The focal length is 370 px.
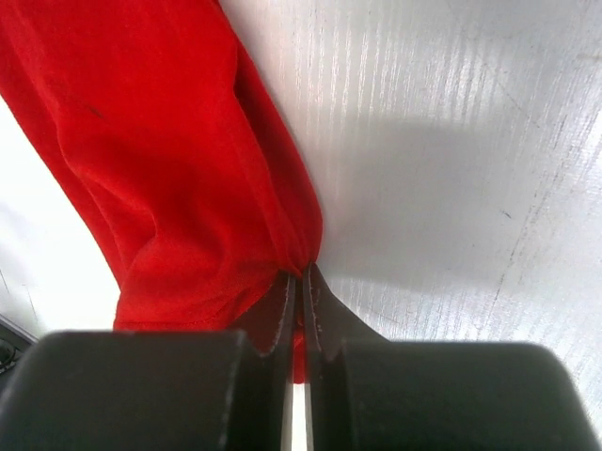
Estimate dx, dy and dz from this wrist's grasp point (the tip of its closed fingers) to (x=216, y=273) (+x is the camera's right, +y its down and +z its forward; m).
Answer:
(-0.036, 0.001, 0.010)

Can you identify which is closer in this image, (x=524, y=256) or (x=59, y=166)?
(x=524, y=256)

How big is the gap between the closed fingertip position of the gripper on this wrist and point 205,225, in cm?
4.4

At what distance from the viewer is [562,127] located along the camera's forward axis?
3.82 inches

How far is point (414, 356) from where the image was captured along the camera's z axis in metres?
0.03

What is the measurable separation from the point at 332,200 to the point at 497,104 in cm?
6.2

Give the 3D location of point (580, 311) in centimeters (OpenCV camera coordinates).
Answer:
(8.5, 2.5, 11.1)

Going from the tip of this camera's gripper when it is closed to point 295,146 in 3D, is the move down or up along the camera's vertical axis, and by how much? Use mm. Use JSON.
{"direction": "up", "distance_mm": 49}

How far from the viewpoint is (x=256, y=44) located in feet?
0.43

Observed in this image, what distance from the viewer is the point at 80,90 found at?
15.9 cm

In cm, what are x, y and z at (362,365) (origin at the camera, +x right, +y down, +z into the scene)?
(0.5, 1.2, 3.2)

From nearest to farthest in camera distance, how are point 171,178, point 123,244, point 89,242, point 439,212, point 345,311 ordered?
1. point 345,311
2. point 439,212
3. point 171,178
4. point 123,244
5. point 89,242

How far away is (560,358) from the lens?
0.390 ft

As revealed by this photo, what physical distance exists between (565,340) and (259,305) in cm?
9.9

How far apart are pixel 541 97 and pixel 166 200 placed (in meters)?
0.14

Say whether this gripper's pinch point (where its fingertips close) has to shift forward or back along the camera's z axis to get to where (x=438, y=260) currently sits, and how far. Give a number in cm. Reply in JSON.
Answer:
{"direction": "back", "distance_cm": 2.2}

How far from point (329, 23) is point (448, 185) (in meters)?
0.06

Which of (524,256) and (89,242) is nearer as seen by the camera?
(524,256)

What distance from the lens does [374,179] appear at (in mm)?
128

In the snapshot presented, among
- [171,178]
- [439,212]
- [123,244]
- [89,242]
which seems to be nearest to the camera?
[439,212]

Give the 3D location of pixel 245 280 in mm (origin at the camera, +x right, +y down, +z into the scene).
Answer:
(-24, 21, 157)

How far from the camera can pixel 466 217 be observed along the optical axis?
0.385 feet

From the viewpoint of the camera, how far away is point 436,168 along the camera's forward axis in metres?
0.12

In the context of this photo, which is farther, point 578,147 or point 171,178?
point 171,178

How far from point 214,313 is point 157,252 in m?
0.04

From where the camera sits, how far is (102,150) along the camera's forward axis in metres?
0.16
